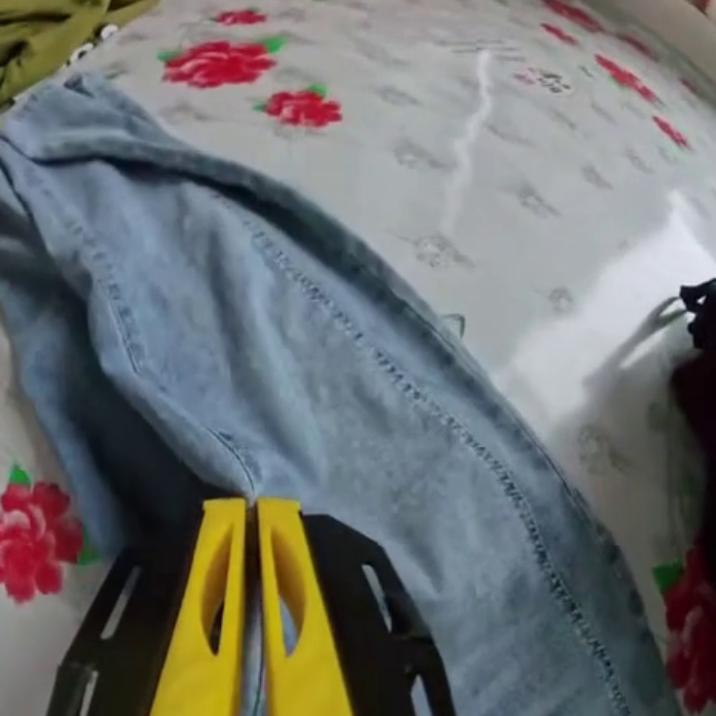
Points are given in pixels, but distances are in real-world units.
* **Distance (pixel (472, 294), pixel (513, 208)):** 133 mm.
* **Distance (pixel (380, 155), pixel (492, 183)):** 110 mm.
* **Distance (pixel (231, 248), pixel (291, 139)):** 177 mm.
* **pixel (380, 155) distance from lens:** 424 mm.
* **farther item, pixel (79, 546) vs pixel (231, 248):** Pixel (231, 248).
* **pixel (291, 139) camera distance:** 421 mm.
* **depth reading for pixel (472, 294):** 353 mm.
* **camera range to pixel (513, 208):** 421 mm.
